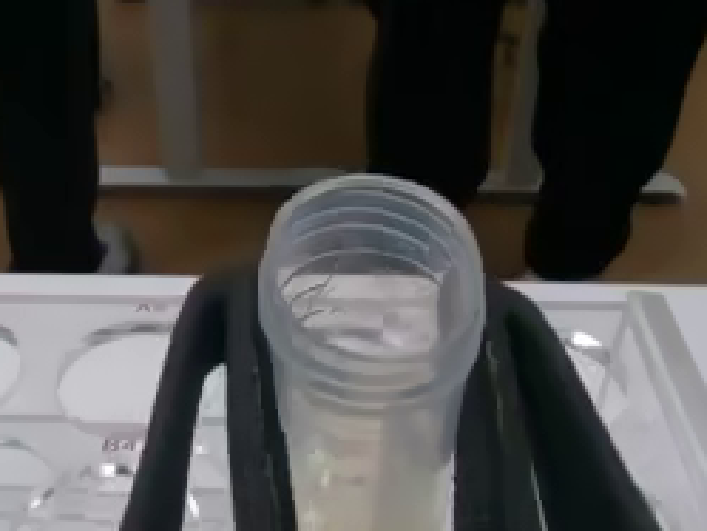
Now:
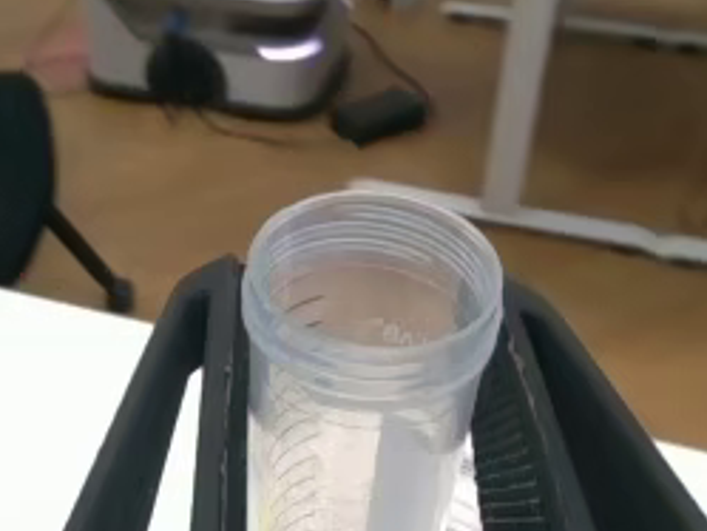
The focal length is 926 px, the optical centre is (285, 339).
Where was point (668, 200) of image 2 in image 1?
[354, 140]
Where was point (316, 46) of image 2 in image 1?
out of view
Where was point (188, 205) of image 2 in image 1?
out of view
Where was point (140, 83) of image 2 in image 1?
out of view
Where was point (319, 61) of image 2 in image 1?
out of view
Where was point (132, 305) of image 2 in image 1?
out of view
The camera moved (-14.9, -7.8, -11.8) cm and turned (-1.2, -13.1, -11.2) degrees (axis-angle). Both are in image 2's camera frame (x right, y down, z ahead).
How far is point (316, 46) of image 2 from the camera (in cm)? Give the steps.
Same point in image 1: out of view, so can't triangulate
Depth ≈ 200.4 cm
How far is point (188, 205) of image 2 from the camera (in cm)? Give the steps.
Same point in image 1: out of view, so can't triangulate
Depth ≈ 184.7 cm
